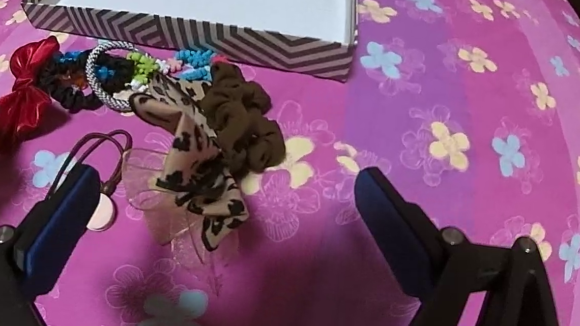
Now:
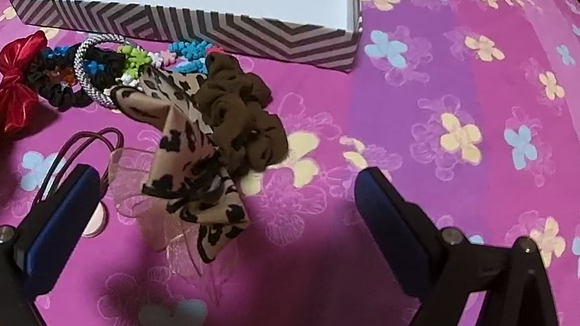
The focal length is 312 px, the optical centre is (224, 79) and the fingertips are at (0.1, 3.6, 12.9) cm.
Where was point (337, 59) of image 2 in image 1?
[333, 70]
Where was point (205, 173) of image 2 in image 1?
[210, 172]
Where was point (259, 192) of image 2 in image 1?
[257, 192]
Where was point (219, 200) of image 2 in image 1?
[222, 196]
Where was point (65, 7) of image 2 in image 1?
[76, 14]
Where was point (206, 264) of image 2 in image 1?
[209, 253]
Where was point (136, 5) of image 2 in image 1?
[145, 15]
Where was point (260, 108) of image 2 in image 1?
[260, 114]
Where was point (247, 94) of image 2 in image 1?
[249, 101]
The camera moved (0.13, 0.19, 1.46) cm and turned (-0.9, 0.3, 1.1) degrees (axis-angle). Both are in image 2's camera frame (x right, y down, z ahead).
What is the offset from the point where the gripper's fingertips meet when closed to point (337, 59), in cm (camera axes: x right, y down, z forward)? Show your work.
Same point in image 1: (333, 70)
Lens distortion: small
Without the rotation = (333, 70) rotated by (0.9, -0.3, -1.1) degrees = (331, 63)
Disparity in x = 331 - 337 = -6 px, too small to triangulate
Estimated depth ≈ 20.0 cm
Right of the camera ≈ 7.6 cm
Down from the camera ≈ -1.3 cm
From the fingertips = (right, down, depth) - fingertips = (7.6, -1.3, 20.0) - (0.1, 3.6, 12.9) = (7.5, -4.9, 7.1) cm
Is that point where the fingertips would close? no
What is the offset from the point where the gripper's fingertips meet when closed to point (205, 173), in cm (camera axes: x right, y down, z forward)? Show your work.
Same point in image 1: (210, 172)
Lens distortion: small
Without the rotation = (210, 172) rotated by (0.9, -0.3, -1.1) degrees = (210, 167)
Disparity in y = 167 - 173 = -6 px, too small to triangulate
Estimated depth ≈ 12.8 cm
Right of the camera = (x - centre x) · depth / focal length = (205 - 224) · 12.8 / 312 = -0.8 cm
Down from the camera = (y - centre y) · depth / focal length = (173 - 79) · 12.8 / 312 = 3.9 cm
From the fingertips = (right, down, depth) - fingertips = (-0.8, 3.9, 12.8) - (0.1, 3.6, 12.9) = (-0.9, 0.3, -0.1) cm
Is that point where the fingertips would close? yes
